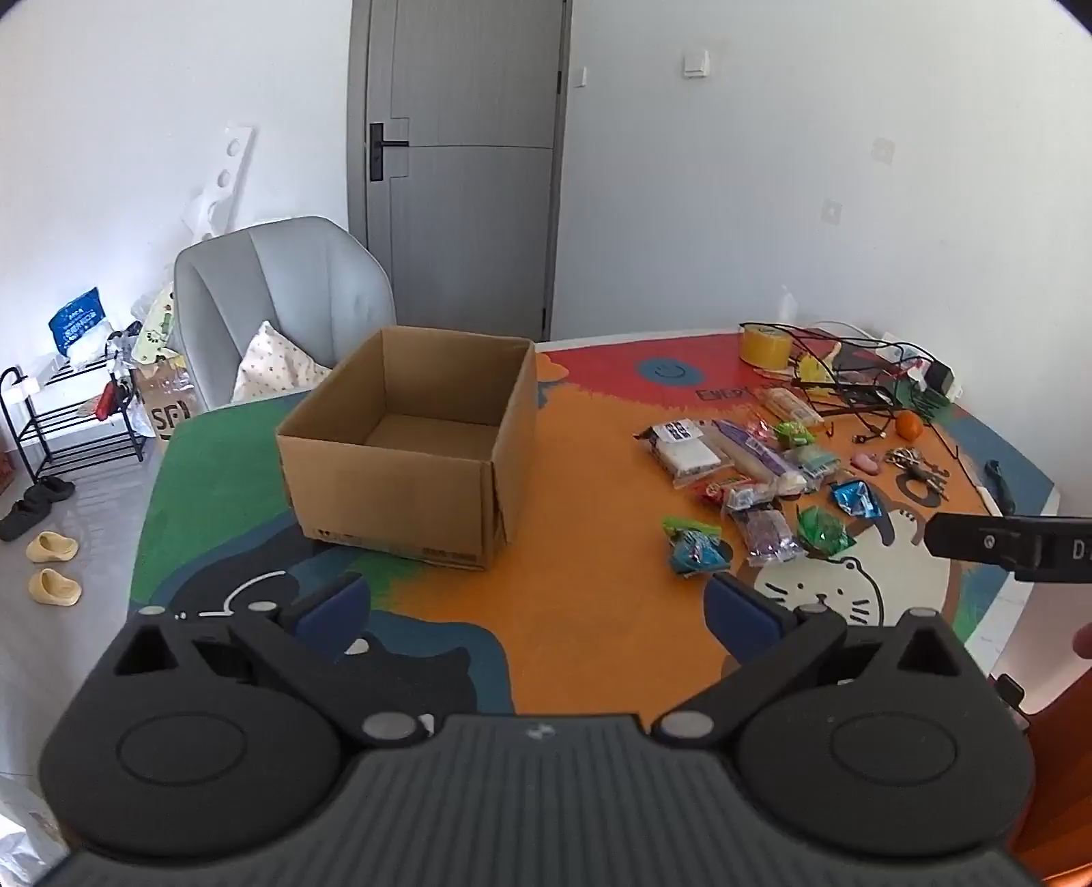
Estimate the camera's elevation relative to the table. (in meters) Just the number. 0.281
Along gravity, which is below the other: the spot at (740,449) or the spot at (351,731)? spot at (740,449)
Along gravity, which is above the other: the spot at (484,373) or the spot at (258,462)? spot at (484,373)
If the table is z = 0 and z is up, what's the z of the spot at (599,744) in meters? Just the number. 0.221
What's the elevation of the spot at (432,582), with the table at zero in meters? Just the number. 0.000
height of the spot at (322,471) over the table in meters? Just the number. 0.080
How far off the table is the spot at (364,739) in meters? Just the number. 0.219
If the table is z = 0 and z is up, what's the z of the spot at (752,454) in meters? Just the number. 0.026
